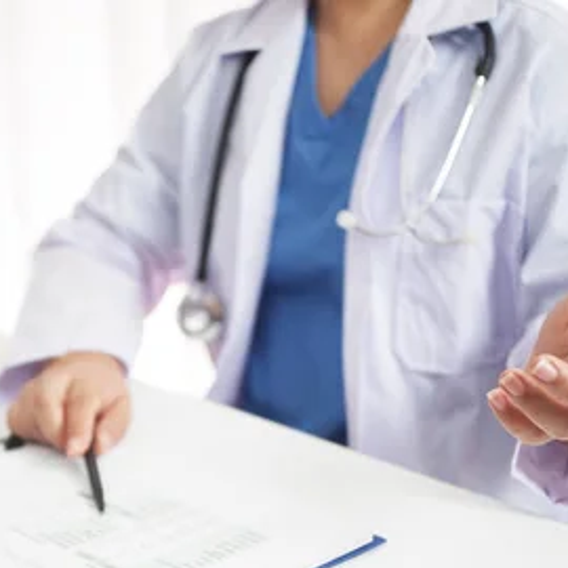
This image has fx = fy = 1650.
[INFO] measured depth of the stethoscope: 1.49 metres
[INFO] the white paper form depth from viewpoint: 1.07 metres
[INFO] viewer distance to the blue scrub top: 1.42 metres
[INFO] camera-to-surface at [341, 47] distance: 1.45 metres
